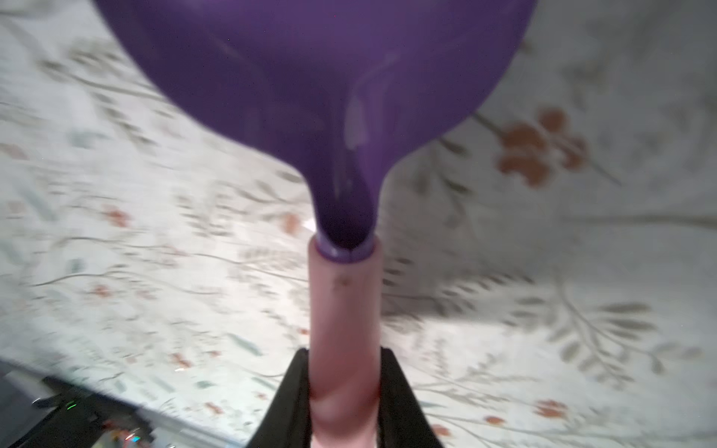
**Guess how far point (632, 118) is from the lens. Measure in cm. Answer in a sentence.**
Relative to the camera, point (632, 118) sits at a depth of 5.7cm.

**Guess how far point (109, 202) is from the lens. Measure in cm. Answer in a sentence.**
Relative to the camera, point (109, 202) sits at a depth of 12.8cm.

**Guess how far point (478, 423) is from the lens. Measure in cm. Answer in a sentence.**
Relative to the camera, point (478, 423) sits at a depth of 12.8cm.

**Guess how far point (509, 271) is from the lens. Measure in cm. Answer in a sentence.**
Relative to the camera, point (509, 271) sits at a depth of 8.3cm.

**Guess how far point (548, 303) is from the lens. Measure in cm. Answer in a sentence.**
Relative to the camera, point (548, 303) sits at a depth of 8.5cm.

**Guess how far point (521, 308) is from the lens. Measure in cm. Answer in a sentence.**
Relative to the camera, point (521, 308) sits at a depth of 8.9cm.

